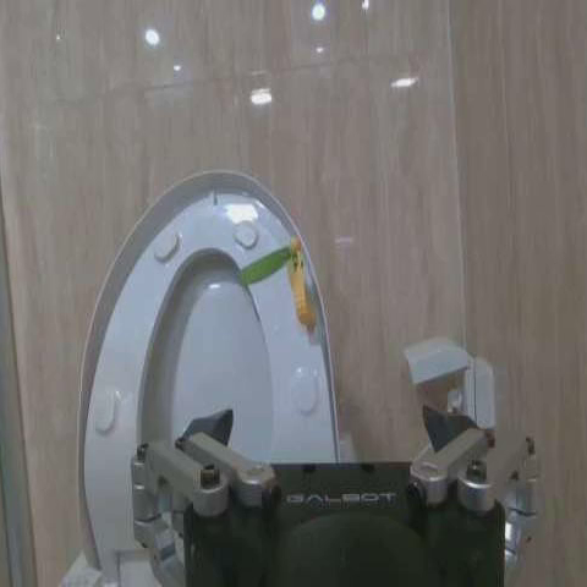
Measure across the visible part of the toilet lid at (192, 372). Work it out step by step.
Physical size ≈ 38.3 cm
Edges: (82, 380), (329, 364)
Size in pixels = sqrt((329 - 82)^2 + (380 - 364)^2) = 248 px
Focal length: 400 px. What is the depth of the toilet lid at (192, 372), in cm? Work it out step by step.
Depth = focal length * physical size / size in pixels = 400 * 38.3 / 248 = 61.8 cm
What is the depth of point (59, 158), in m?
0.925
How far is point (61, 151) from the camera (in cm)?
92.4
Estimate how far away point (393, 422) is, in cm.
88.9
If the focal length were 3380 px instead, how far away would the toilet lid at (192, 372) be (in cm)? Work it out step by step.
Depth = focal length * physical size / size in pixels = 3380 * 38.3 / 248 = 522.0 cm
